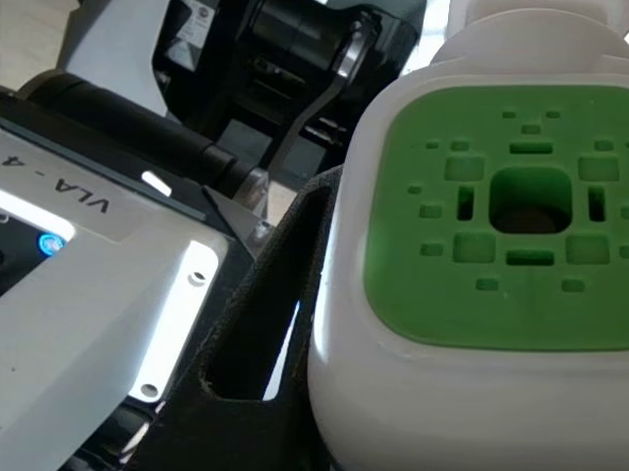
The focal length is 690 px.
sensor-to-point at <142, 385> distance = 46.5 centimeters.
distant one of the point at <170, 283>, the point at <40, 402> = The point at <170, 283>.
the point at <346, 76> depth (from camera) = 92.2 centimeters.
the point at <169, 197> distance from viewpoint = 42.5 centimeters.
